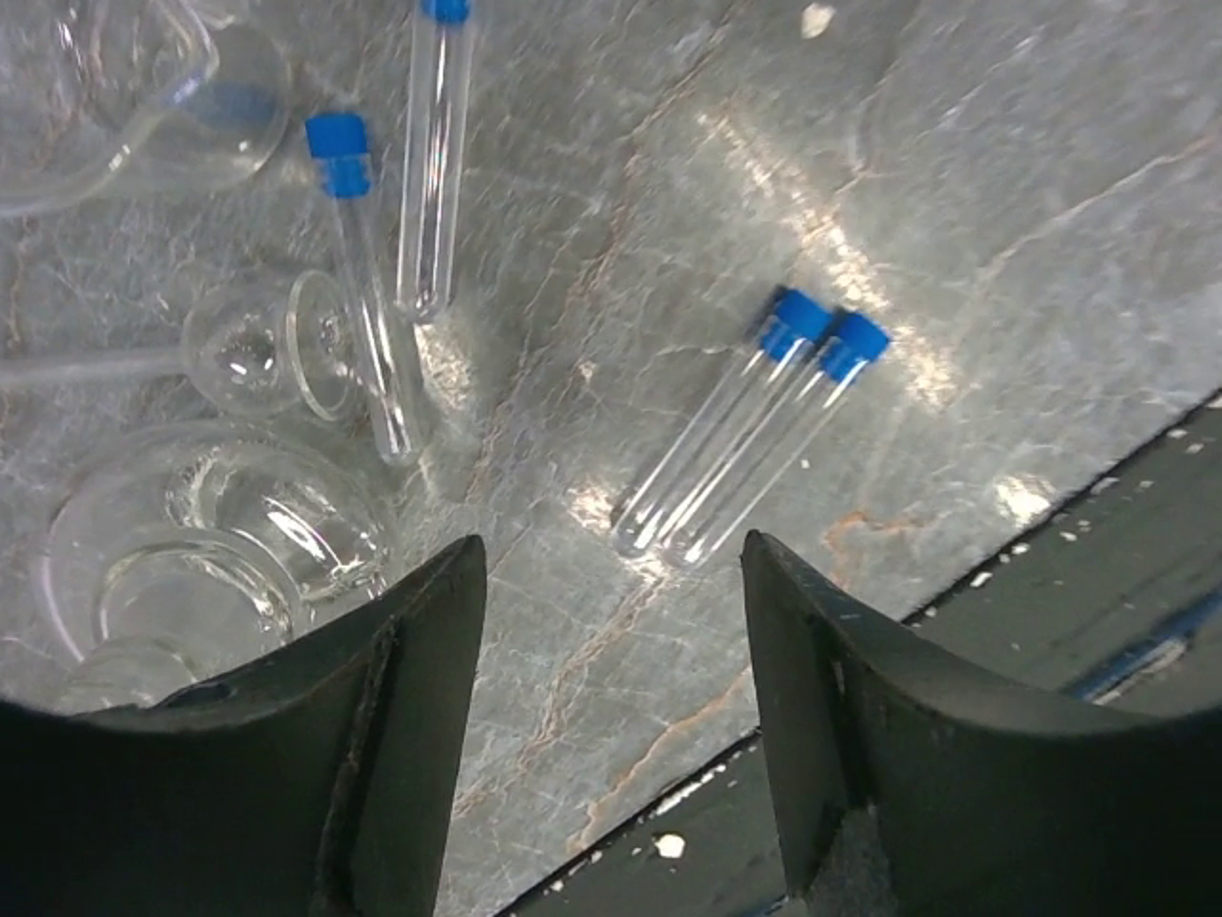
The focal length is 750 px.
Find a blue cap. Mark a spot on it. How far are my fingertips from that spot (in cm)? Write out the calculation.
Where the fingertips would meet: pixel (613, 555), depth ≈ 14.9 cm
Blue cap: pixel (860, 342), depth ≈ 18.9 cm
Forward = object depth - fingertip depth = 18.9 - 14.9 = 4.0 cm
Right of the fingertips ≈ 6.2 cm
Down from the fingertips ≈ -4.8 cm
Straight-line distance = √(forward² + right² + down²) = √(4.0² + 6.2² + (-4.8)²) = 8.8 cm
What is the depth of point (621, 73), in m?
0.173
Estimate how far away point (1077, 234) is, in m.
0.192
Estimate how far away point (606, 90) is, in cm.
17.4
